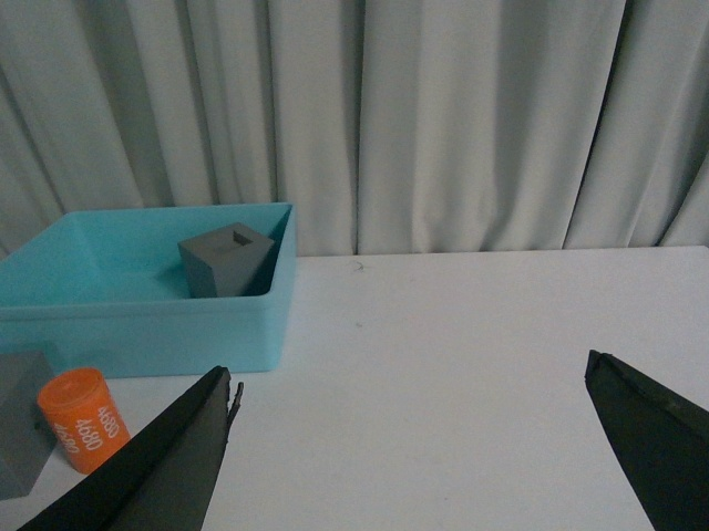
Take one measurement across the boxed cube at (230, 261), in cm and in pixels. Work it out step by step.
Physical size: about 11.3 cm
Opposite edges: (186, 273), (267, 252)
Size in the image = sqrt((267 - 186)^2 + (273 - 252)^2) = 84 px
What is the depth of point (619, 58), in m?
0.553
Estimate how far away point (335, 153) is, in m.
0.618
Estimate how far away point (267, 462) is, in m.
0.391
